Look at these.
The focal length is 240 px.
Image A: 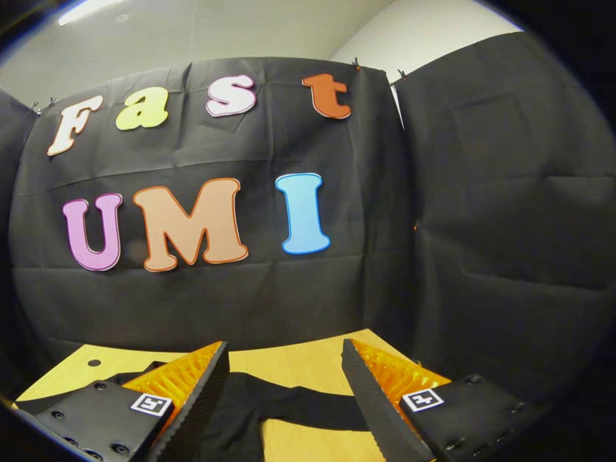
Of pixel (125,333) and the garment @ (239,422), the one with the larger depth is pixel (125,333).
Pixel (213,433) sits 278 mm from the camera.
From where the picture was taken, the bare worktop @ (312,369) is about 581 mm away.
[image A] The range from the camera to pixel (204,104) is 759 mm.
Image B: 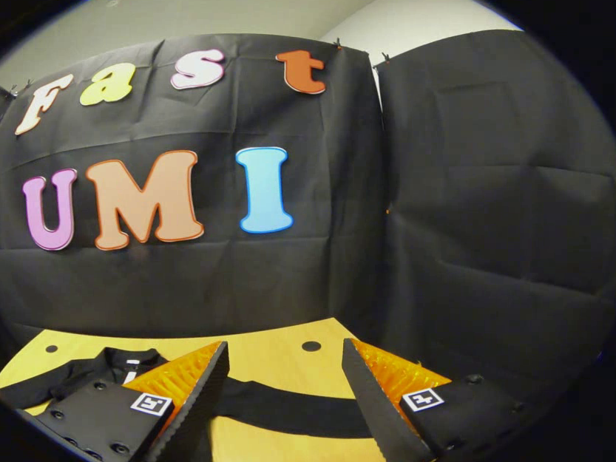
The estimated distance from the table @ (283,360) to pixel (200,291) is 342 mm.
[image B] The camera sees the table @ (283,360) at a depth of 533 mm.
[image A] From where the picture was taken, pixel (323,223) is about 844 mm away.
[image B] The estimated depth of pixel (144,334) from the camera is 581 mm.
